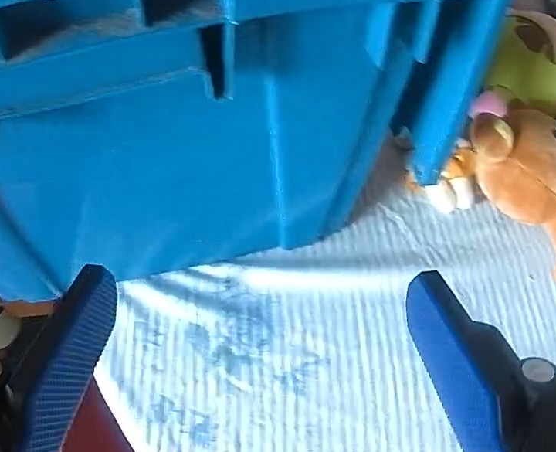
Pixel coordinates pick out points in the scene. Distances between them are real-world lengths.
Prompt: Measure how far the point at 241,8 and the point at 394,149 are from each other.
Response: about 344 mm

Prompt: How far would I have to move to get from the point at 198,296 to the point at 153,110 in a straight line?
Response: about 211 mm

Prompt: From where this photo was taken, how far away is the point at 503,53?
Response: about 440 mm

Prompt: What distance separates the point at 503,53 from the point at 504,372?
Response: about 458 mm

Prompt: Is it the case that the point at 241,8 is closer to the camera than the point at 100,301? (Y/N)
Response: N

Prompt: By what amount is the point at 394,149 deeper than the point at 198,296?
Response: about 85 mm

